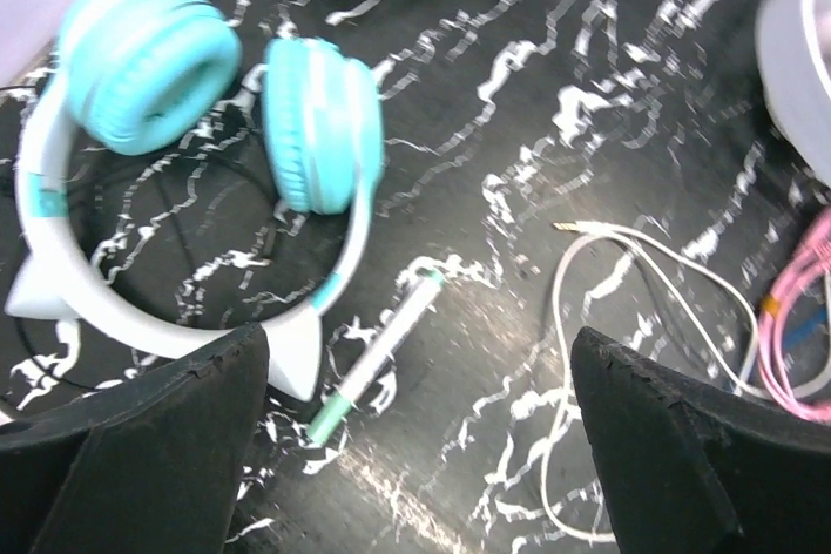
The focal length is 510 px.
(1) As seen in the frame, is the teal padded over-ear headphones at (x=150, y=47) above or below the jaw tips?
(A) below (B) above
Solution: (B) above
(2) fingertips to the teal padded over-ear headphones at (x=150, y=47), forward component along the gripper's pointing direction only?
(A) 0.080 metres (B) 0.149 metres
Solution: (B) 0.149 metres
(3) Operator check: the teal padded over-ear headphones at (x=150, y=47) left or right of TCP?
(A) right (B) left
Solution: (B) left
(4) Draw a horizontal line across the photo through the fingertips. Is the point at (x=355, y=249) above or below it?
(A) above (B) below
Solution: (A) above
